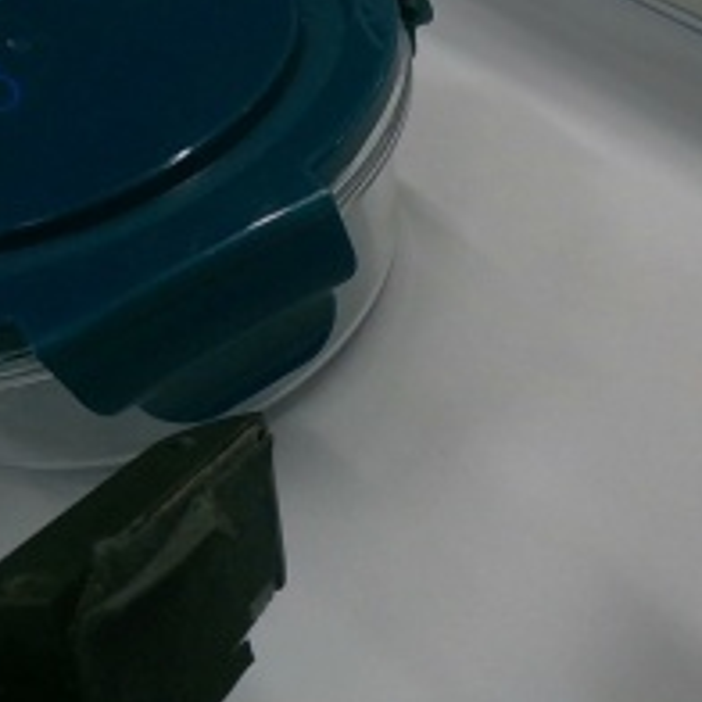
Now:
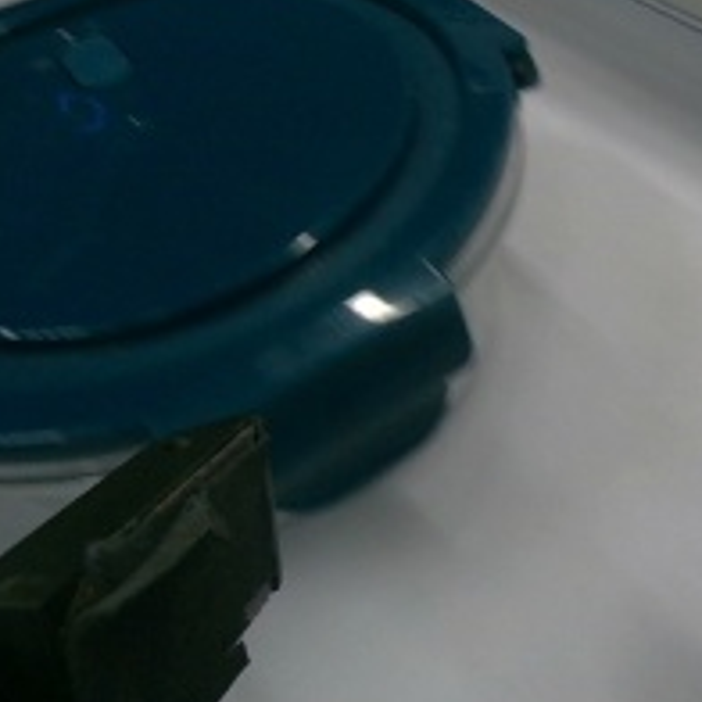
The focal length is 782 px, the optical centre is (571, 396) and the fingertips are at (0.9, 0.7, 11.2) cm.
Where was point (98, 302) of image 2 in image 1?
out of view
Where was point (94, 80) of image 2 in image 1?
out of view
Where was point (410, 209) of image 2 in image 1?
[289, 122]
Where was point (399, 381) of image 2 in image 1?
[278, 290]
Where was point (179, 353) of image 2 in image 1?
[56, 261]
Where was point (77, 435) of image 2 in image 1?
out of view
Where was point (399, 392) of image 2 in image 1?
[279, 301]
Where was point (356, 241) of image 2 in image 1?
[234, 154]
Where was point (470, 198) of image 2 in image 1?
[352, 116]
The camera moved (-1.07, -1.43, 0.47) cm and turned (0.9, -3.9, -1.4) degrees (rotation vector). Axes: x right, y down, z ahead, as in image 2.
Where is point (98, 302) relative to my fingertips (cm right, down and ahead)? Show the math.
Match in image 1: out of view, so can't triangulate
Depth ≈ 13.0 cm
Right of the camera = (x − centre x) × depth ÷ focal length = (98 − 571) × 13.0 ÷ 782 = -7.9 cm
Down from the camera = (y − centre y) × depth ÷ focal length = (302 − 396) × 13.0 ÷ 782 = -1.6 cm
Offset = (right, down, depth) − fingertips = (-7.9, -1.6, 13.0) − (0.9, 0.7, 11.2) = (-8.8, -2.3, 1.8) cm
Would the fingertips close on that exact spot? no
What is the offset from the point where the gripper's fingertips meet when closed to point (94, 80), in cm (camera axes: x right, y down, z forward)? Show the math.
Match in image 1: out of view, so can't triangulate
Depth ≈ 16.4 cm
Right of the camera = (x − centre x) × depth ÷ focal length = (94 − 571) × 16.4 ÷ 782 = -10.0 cm
Down from the camera = (y − centre y) × depth ÷ focal length = (80 − 396) × 16.4 ÷ 782 = -6.6 cm
Offset = (right, down, depth) − fingertips = (-10.0, -6.6, 16.4) − (0.9, 0.7, 11.2) = (-10.9, -7.3, 5.2) cm
Would the fingertips close on that exact spot? no
